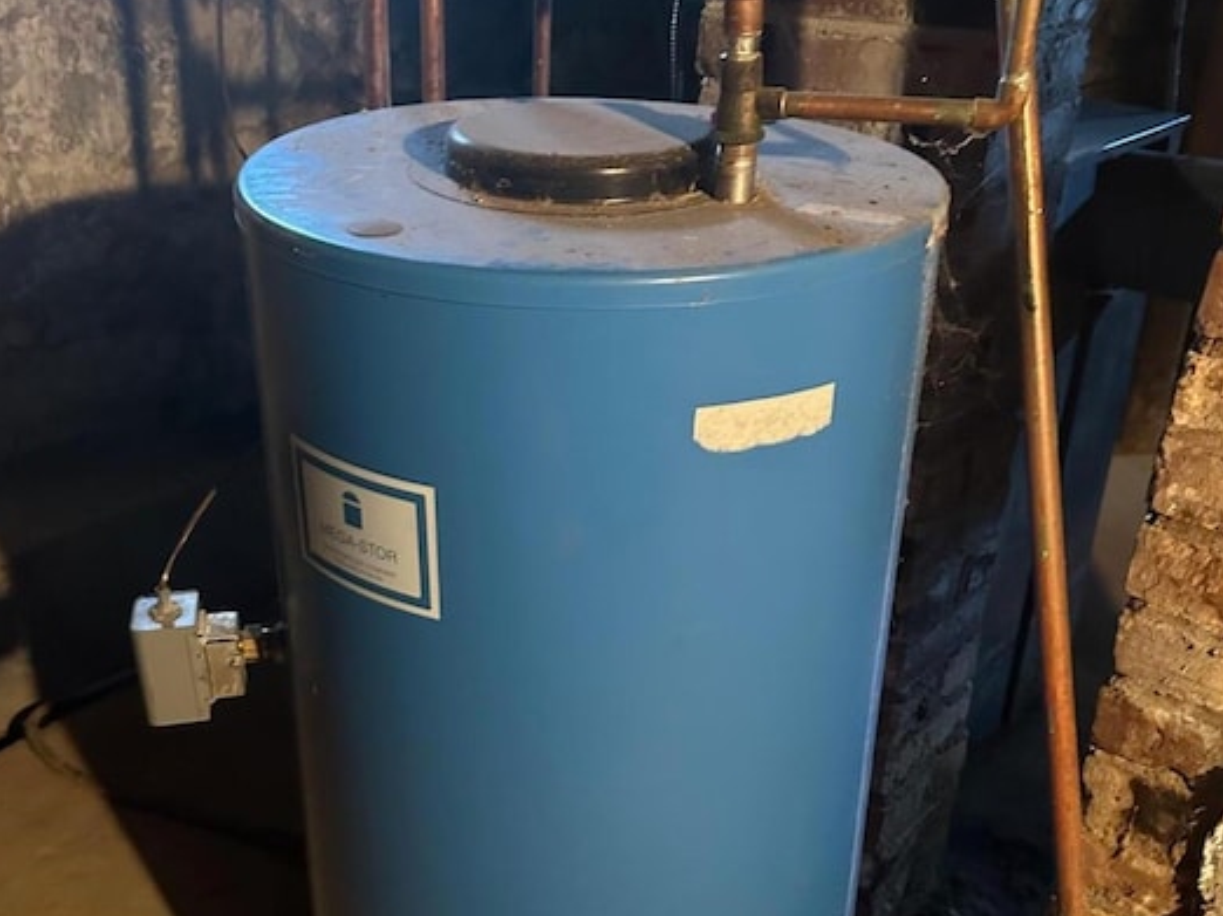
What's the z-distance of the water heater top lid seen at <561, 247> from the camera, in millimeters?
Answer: 1478 mm
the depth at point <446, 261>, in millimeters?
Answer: 1444 mm
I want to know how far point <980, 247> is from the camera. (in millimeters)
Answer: 2087 mm
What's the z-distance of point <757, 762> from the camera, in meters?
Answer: 1.673 m
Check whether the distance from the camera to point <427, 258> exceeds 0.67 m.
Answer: yep
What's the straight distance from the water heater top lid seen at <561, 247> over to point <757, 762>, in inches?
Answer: 19.7 in
